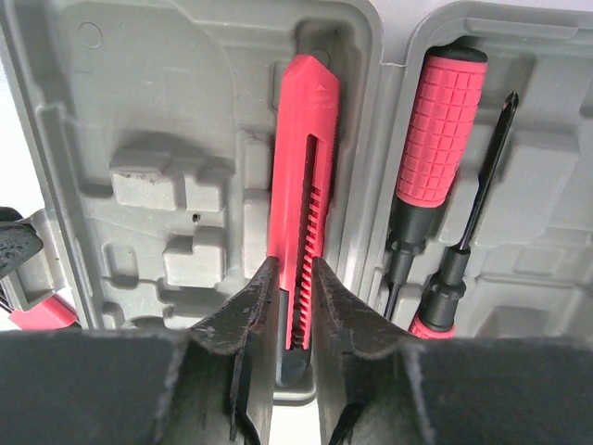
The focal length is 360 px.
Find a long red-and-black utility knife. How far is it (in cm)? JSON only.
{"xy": [309, 93], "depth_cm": 12.2}
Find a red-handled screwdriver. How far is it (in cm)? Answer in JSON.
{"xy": [454, 71], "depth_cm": 11.3}
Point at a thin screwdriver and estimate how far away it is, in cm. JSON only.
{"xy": [433, 322], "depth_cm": 17.0}
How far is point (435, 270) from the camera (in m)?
0.165
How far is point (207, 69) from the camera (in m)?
0.133
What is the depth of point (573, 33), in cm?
11.0
